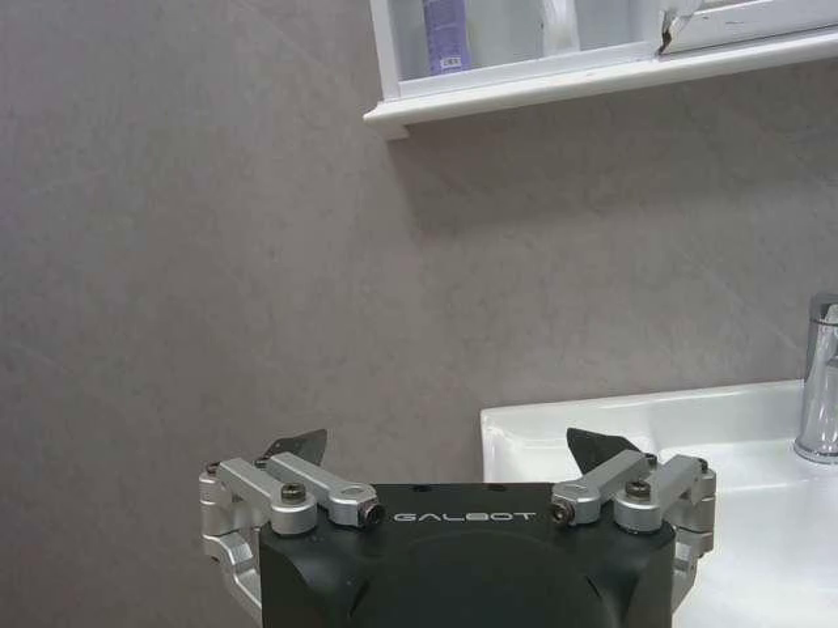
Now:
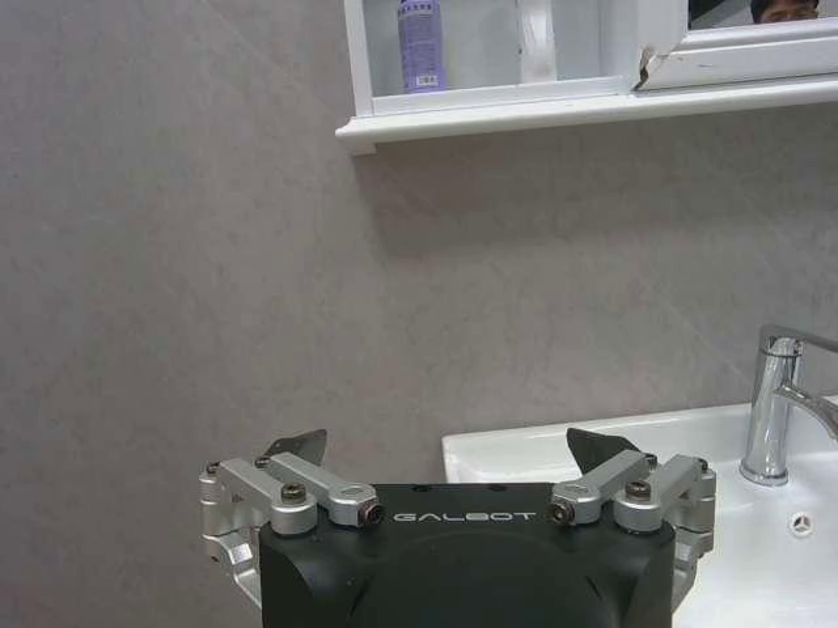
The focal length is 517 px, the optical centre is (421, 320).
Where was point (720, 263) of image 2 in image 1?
[768, 230]
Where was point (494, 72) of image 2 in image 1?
[521, 50]
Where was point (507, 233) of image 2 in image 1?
[540, 208]
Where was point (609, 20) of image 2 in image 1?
out of view
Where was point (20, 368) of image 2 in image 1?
[106, 346]
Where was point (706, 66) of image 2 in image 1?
[734, 22]
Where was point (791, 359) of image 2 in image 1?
out of view
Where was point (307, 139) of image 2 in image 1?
[345, 128]
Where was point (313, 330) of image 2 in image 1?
[356, 308]
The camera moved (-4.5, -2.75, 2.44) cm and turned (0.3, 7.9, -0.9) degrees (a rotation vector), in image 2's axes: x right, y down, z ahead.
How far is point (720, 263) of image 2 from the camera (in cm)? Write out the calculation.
Same point in image 1: (768, 230)
Lens distortion: small
Without the rotation = (768, 230) rotated by (-0.3, -7.9, 0.9) degrees = (674, 244)
Shift in x = 674 − 720 = -46 px
Pixels from centre = 674 − 421 = 253 px
Depth = (focal length × move right − pixels from centre × move ahead) ÷ shift = (517 × (-4.5) − 253 × 2.44) ÷ (-46) = (-2326.5 − 617.32) ÷ (-46) = -2943.82 ÷ (-46) = 64.0 cm
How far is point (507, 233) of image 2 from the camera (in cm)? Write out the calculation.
Same point in image 1: (540, 208)
Lens distortion: small
Without the rotation = (540, 208) rotated by (-0.3, -7.9, 0.9) degrees = (468, 215)
Shift in x = 468 − 507 = -39 px
Pixels from centre = 468 − 421 = 47 px
Depth = (focal length × move right − pixels from centre × move ahead) ÷ shift = (517 × (-4.5) − 47 × 2.44) ÷ (-39) = (-2326.5 − 114.68) ÷ (-39) = -2441.18 ÷ (-39) = 62.6 cm
